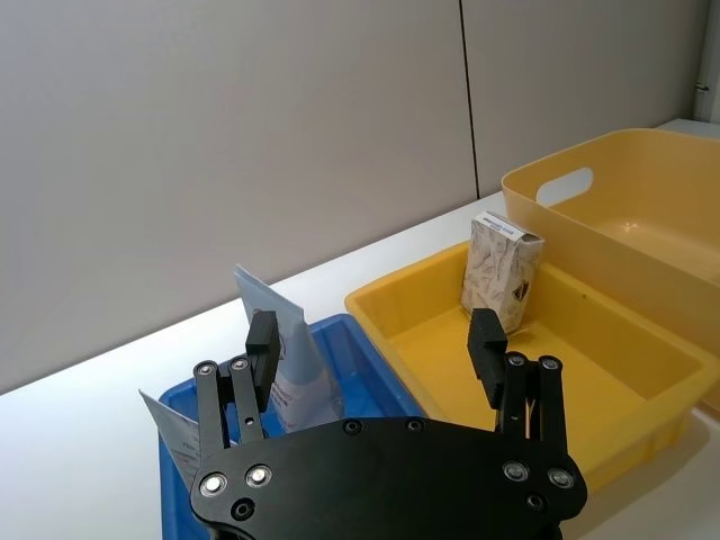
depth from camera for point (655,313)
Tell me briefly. Point (655,313) appears at a camera distance of 0.319 metres.
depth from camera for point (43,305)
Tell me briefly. Point (43,305) appears at a camera distance of 0.483 metres.
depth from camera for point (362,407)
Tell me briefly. Point (362,407) appears at a camera distance of 0.396 metres.
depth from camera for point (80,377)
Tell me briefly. Point (80,377) appears at a camera distance of 0.491 metres.
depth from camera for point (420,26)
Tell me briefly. Point (420,26) appears at a camera distance of 0.535 metres.
